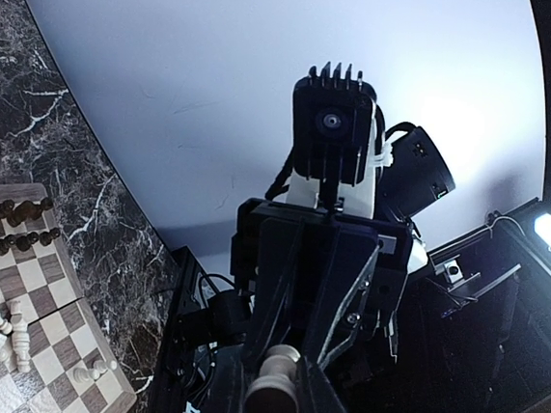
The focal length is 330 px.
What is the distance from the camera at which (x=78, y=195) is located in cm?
42.3

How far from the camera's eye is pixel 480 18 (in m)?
0.52

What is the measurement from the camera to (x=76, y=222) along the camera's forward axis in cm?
40.0

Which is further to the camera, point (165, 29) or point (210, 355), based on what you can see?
point (210, 355)

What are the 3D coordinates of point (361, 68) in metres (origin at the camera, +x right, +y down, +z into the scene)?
(0.162, -0.257, 0.568)

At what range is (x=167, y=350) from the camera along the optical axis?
47.4 cm

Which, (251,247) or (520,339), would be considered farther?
(520,339)

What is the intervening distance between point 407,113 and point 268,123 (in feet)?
0.92

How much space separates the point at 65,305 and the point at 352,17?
2.043ft

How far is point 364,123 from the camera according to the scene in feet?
0.45

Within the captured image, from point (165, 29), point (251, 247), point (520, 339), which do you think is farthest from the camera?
point (520, 339)

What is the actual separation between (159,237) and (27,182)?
323 millimetres

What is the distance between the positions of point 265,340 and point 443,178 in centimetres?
17.4

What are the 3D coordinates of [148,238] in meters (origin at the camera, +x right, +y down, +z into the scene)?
(-0.233, 0.060, 0.575)

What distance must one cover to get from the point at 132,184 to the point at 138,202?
40mm

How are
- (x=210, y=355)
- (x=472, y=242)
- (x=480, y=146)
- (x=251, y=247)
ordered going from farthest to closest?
(x=472, y=242), (x=480, y=146), (x=210, y=355), (x=251, y=247)

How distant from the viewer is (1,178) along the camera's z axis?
0.29m

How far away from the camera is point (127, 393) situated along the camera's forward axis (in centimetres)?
32.5

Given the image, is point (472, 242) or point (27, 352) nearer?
point (27, 352)

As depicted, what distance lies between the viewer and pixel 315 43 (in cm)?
54.3

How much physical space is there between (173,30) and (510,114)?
752 millimetres

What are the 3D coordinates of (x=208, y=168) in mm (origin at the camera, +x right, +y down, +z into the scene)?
(-130, -74, 636)

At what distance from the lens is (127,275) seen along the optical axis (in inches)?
18.62
